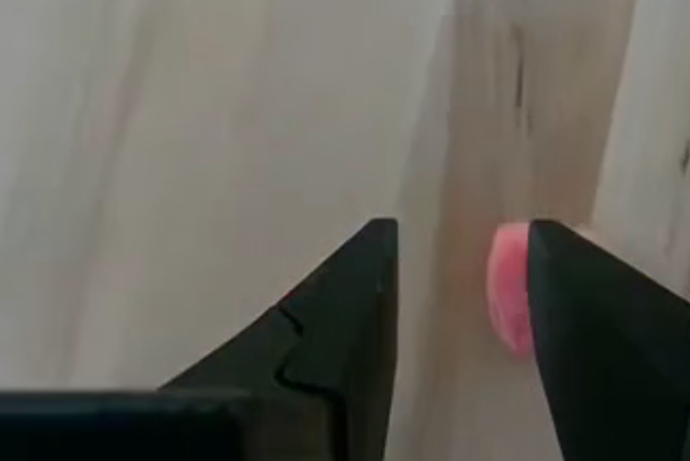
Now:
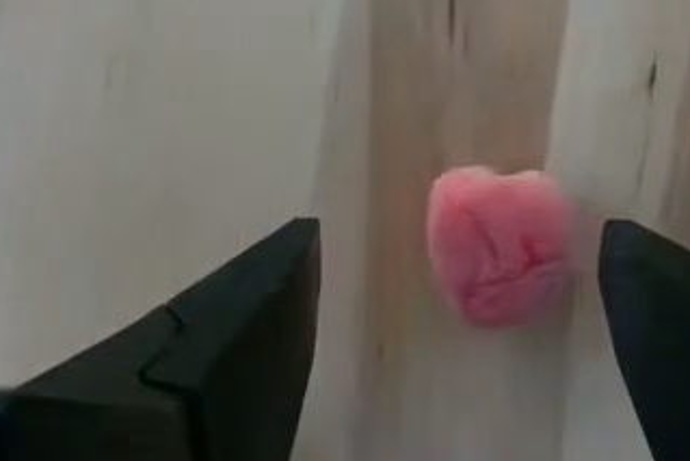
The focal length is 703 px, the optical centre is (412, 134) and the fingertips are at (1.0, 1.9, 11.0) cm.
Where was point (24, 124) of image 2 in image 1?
[160, 156]
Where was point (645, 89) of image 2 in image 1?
[679, 168]
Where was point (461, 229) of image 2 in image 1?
[516, 274]
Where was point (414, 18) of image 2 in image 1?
[487, 91]
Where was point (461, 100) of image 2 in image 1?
[522, 164]
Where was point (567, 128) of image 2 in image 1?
[611, 195]
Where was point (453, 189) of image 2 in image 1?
[513, 237]
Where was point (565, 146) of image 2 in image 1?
[608, 209]
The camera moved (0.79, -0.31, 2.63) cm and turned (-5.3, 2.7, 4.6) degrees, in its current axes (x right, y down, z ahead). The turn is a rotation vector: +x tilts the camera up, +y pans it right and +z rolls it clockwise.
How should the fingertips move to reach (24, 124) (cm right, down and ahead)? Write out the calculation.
In image 1: (160, 156)
Lens distortion: small
With the camera's turn undone = (160, 156) rotated by (5.3, -2.7, -4.6) degrees = (122, 113)
Shift in x = 122 - 24 = 98 px
Pixels from centre = 122 - 412 = -290 px
Depth = (focal length · move right - pixels from centre · move ahead) / shift = (703 · 0.79 - (-290) · 2.63) / 98 = (555.37 - (-762.7)) / 98 = 1318.07 / 98 = 13.4 cm
Right of the camera = (x - centre x) · depth / focal length = (24 - 412) · 13.4 / 703 = -7.4 cm
Down from the camera = (y - centre y) · depth / focal length = (124 - 134) · 13.4 / 703 = -0.2 cm
From the fingertips = (right, down, depth) - fingertips = (-7.4, -0.2, 13.4) - (1.0, 1.9, 11.0) = (-8.4, -2.1, 2.4) cm
Between the fingers? no
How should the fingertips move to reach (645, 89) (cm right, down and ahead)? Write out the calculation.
In image 1: (679, 168)
Lens distortion: small
With the camera's turn undone = (679, 168) rotated by (5.3, -2.7, -4.6) degrees = (641, 83)
Shift in y = 83 - 89 = -6 px, too small to triangulate
Depth ≈ 13.8 cm
Right of the camera = (x - centre x) · depth / focal length = (645 - 412) · 13.8 / 703 = 4.6 cm
Down from the camera = (y - centre y) · depth / focal length = (89 - 134) · 13.8 / 703 = -0.9 cm
From the fingertips = (right, down, depth) - fingertips = (4.6, -0.9, 13.8) - (1.0, 1.9, 11.0) = (3.6, -2.8, 2.8) cm
Between the fingers? no
